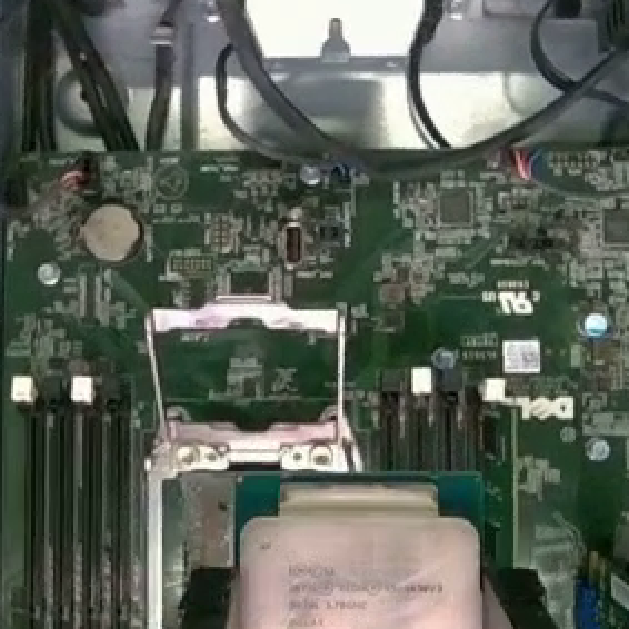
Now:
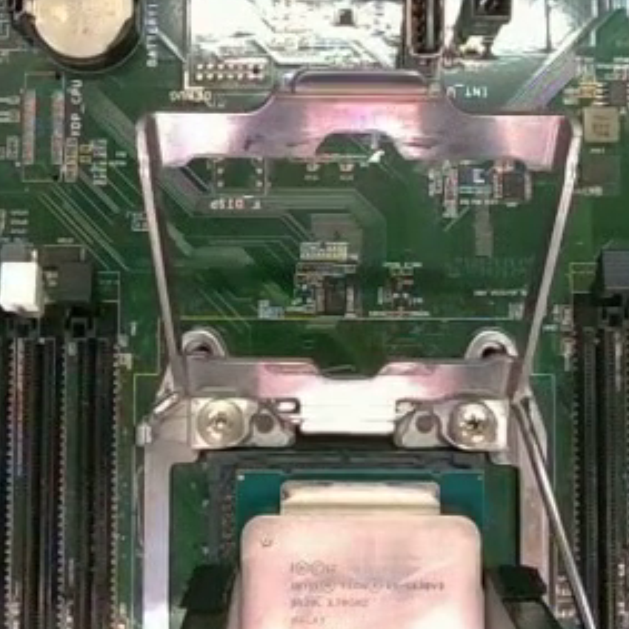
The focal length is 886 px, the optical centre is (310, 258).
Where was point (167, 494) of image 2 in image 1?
[160, 496]
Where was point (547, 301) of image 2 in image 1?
[364, 389]
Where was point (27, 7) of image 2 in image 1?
[81, 233]
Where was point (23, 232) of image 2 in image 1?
[79, 353]
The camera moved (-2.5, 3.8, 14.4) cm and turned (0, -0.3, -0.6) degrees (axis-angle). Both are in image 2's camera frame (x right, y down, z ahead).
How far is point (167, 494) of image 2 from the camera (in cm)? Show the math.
Same point in image 1: (160, 496)
Lens distortion: small
Without the rotation = (160, 496) rotated by (0, 0.3, 0.6) degrees = (162, 494)
Shift in x = 162 - 167 = -5 px, too small to triangulate
Estimated depth: about 16.5 cm
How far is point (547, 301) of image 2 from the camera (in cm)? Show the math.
Same point in image 1: (364, 389)
Lens distortion: small
Without the rotation = (364, 389) rotated by (0, 0.3, 0.6) degrees = (367, 390)
Shift in x = 367 - 547 = -180 px
Pixels from centre = 367 - 310 = 57 px
Depth = (focal length * move right - pixels from centre * move ahead) / shift = (886 * (-2.5) - 57 * 14.4) / (-180) = (-2215 - 820.8) / (-180) = -3035.8 / (-180) = 16.9 cm
